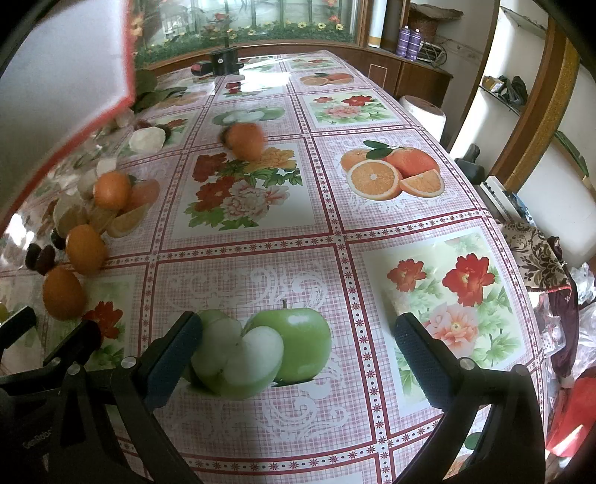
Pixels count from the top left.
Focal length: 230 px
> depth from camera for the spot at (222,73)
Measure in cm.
34.9 centimetres
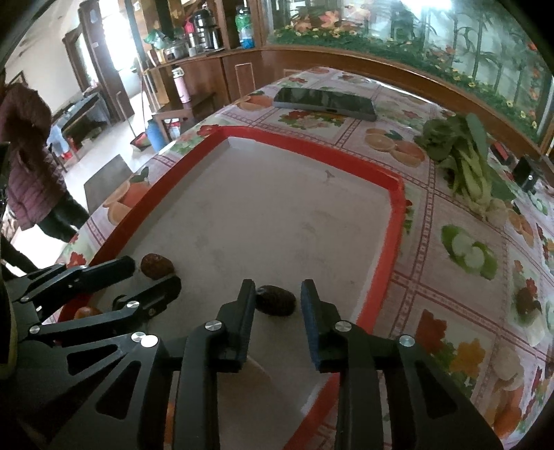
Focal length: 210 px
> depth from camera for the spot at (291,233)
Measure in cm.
16.6 centimetres
